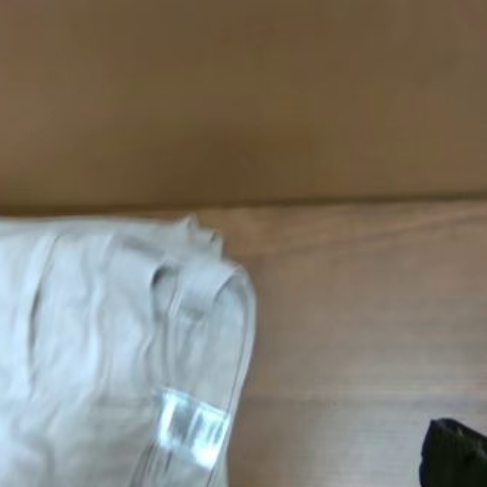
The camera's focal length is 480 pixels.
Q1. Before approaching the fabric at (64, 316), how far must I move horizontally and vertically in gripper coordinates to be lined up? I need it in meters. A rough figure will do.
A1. The gripper should go 0.10 m to the left and 0.11 m down.

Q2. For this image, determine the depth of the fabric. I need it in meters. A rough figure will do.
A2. I'd say 0.35 m.

